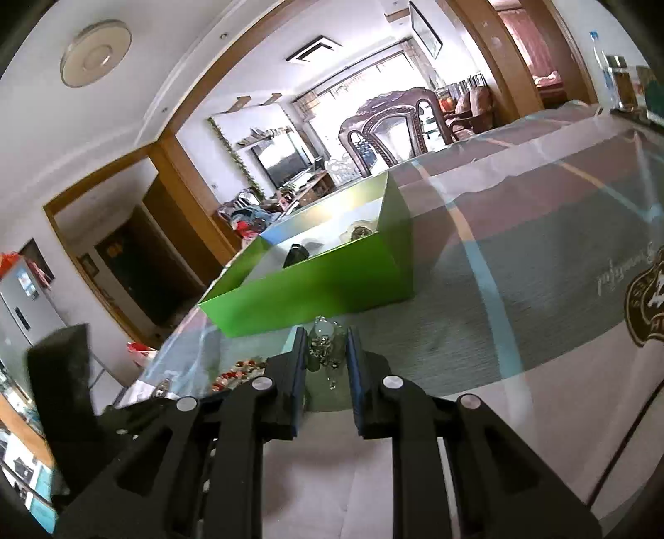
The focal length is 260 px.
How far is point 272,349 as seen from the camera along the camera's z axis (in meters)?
0.279

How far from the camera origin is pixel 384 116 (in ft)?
2.849

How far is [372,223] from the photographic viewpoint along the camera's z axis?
1.102 ft

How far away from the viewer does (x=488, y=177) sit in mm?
319

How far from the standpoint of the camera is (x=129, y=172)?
2.805 meters

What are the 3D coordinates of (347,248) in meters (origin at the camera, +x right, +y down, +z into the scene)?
(0.016, -0.018, 0.210)

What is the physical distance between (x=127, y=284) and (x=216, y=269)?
73.67 inches

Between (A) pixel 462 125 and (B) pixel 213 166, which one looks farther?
(B) pixel 213 166

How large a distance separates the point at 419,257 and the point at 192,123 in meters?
4.341

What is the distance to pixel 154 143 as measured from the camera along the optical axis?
2.582 m

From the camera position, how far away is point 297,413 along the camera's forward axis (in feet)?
0.231

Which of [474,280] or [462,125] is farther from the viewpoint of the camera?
[462,125]

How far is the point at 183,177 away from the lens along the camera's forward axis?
285.5 centimetres

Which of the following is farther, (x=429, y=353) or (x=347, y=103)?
(x=347, y=103)

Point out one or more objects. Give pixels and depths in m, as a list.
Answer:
- green box [332,277]: 0.233 m

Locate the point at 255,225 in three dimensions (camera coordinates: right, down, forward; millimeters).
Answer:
(-932, -569, 3167)

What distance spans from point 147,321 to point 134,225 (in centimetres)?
179.6

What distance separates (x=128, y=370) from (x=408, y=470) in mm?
2830
